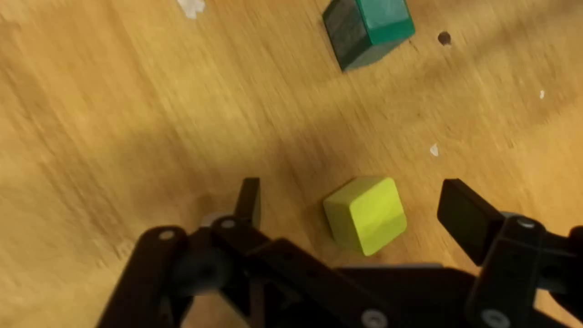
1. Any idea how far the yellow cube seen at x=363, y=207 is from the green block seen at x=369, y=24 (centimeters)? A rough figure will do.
9 centimeters
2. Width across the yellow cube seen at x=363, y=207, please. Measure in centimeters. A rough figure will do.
4 centimeters
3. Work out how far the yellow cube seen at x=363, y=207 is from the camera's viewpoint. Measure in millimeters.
164 millimeters
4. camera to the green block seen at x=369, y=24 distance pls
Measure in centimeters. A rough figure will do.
17 centimeters
